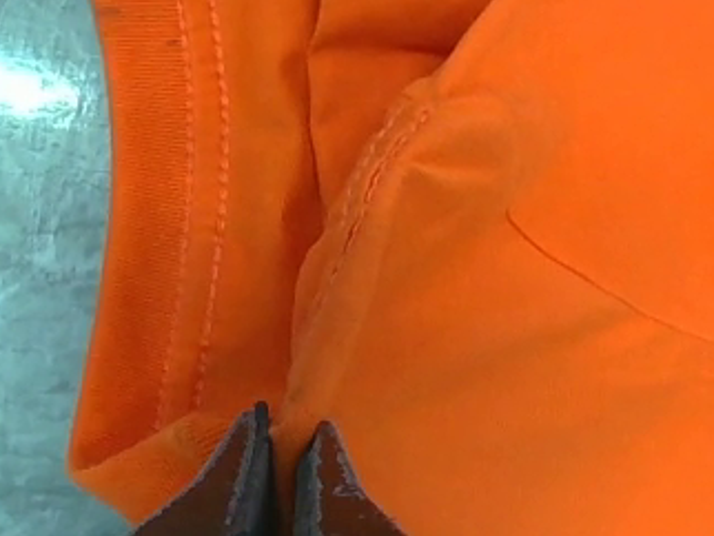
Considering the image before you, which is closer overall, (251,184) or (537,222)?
(251,184)

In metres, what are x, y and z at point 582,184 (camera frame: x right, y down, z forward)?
(0.059, -0.022, 0.232)

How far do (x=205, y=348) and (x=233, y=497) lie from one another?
0.342 ft

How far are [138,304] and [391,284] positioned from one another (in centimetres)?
6.0

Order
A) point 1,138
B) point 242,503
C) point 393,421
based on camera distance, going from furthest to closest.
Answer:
point 393,421 → point 1,138 → point 242,503

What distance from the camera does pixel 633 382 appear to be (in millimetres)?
244

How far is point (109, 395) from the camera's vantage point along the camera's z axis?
200 millimetres

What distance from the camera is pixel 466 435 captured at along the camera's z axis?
0.740ft

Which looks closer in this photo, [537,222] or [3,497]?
[3,497]

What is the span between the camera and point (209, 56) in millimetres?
202

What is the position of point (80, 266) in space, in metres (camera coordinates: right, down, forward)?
(-0.065, 0.000, 0.203)

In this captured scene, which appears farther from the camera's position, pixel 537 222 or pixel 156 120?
pixel 537 222

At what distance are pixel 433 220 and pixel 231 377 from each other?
6.1 centimetres

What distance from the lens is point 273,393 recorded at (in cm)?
21.0

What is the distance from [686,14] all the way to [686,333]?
0.284 feet

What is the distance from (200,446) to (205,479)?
8.6 centimetres

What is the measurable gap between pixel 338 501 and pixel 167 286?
0.368ft

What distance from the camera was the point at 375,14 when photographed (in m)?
0.208

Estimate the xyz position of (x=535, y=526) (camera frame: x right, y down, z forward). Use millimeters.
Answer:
(49, 71, 236)

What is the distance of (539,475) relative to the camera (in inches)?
9.28

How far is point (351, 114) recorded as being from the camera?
0.213m

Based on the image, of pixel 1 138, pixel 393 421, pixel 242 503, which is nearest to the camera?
pixel 242 503

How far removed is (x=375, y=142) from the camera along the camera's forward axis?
0.669ft
